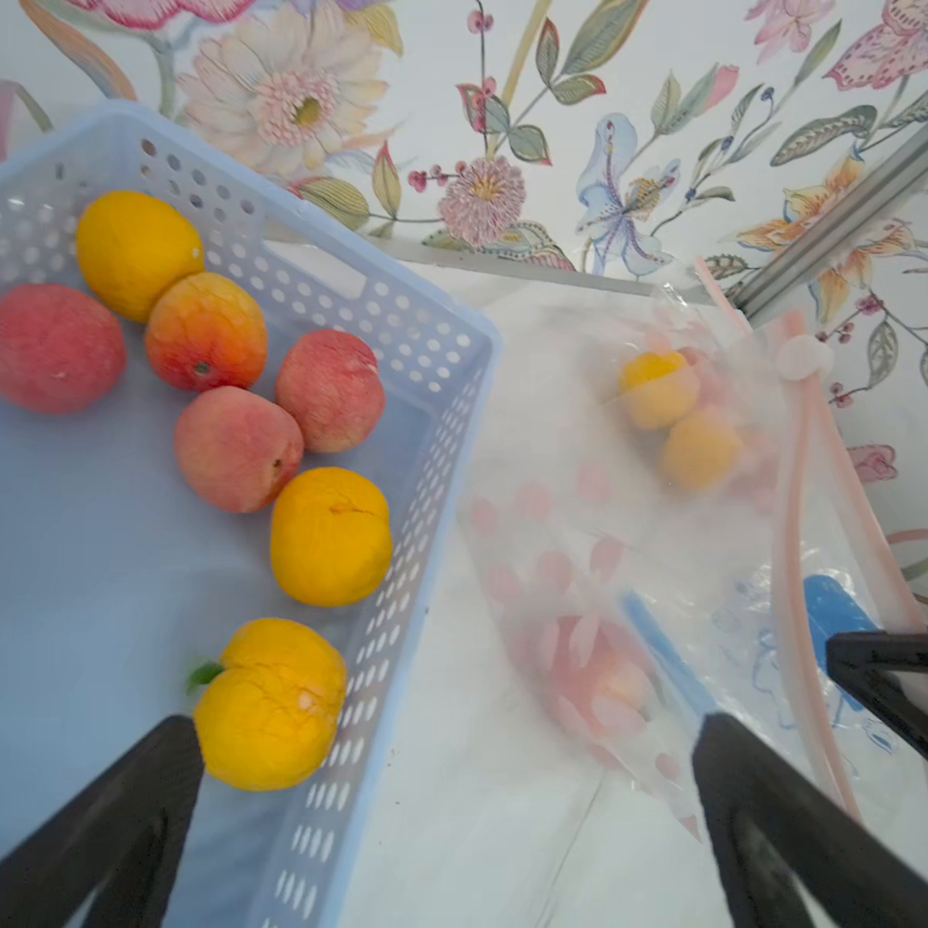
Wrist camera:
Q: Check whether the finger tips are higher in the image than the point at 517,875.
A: Yes.
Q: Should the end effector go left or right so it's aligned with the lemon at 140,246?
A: Left, no doubt.
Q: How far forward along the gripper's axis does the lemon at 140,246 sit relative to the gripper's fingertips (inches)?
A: 9 inches or so.
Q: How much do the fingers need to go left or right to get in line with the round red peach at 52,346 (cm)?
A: 18 centimetres to the left, roughly.
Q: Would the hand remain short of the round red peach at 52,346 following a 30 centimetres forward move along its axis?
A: No
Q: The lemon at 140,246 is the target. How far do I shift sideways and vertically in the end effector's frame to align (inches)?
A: Move the gripper 6 inches to the left and 2 inches up.
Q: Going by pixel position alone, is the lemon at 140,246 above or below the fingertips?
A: The lemon at 140,246 appears above the fingertips in the picture.
